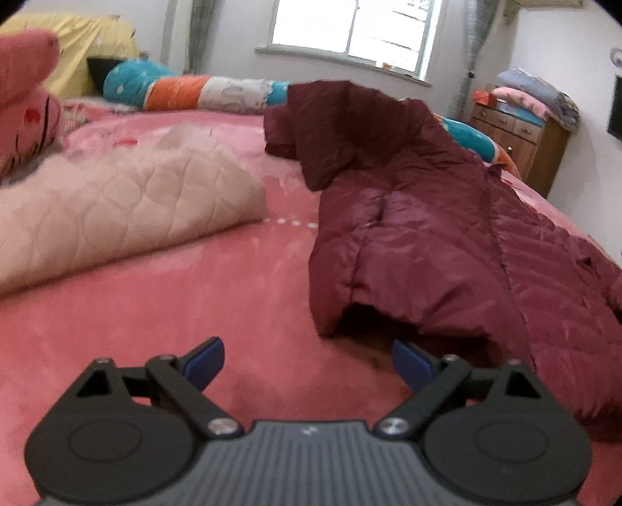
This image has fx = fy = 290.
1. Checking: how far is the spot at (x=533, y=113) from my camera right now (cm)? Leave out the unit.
118.9
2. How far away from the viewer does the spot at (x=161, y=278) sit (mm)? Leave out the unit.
218
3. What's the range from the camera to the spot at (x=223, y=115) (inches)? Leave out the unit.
30.8
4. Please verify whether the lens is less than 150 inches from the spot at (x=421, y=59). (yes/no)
Yes
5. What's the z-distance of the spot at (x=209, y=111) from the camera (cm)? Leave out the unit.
84.2
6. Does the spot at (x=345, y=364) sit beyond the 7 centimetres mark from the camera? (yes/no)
Yes
